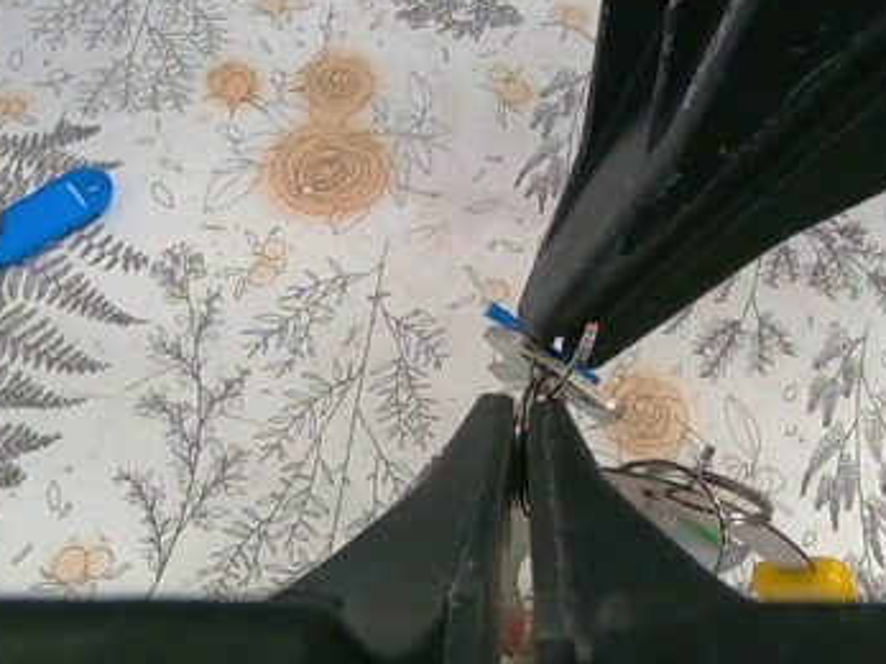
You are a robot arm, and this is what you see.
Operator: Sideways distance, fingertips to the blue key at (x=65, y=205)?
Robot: Left: 15.5 cm
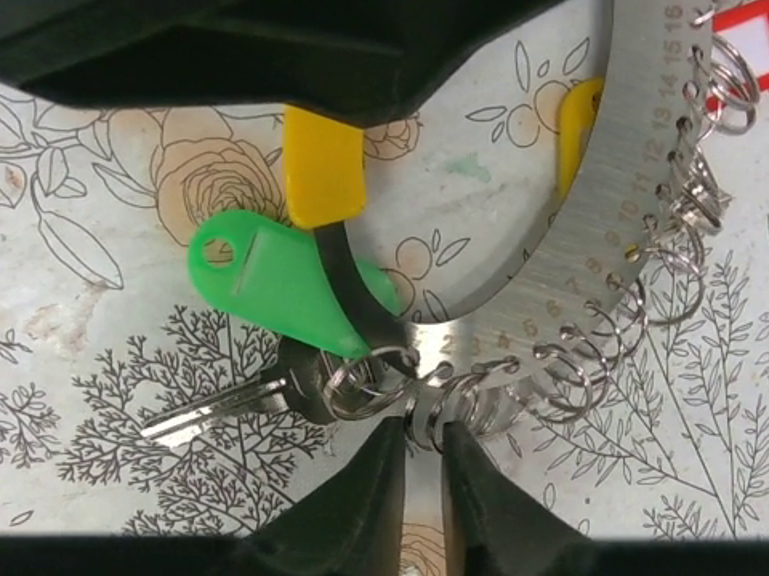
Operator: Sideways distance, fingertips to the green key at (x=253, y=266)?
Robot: Left: 3.4 cm
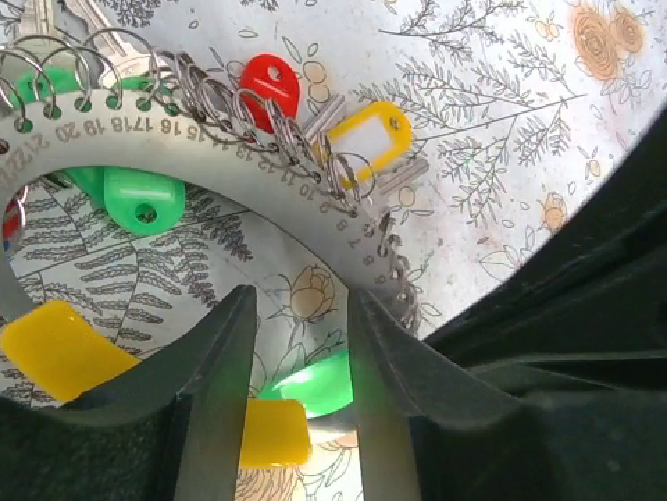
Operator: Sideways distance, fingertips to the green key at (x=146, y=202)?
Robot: Left: 3.9 cm
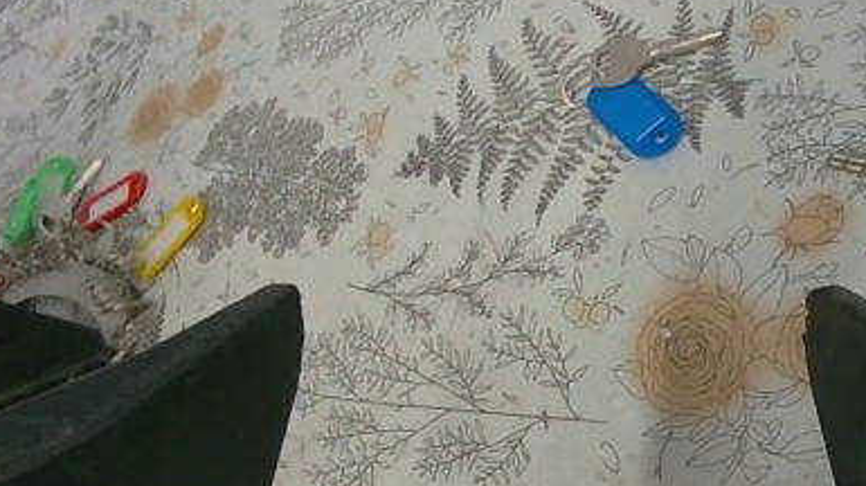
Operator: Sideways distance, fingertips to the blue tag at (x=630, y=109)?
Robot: Right: 2.8 cm
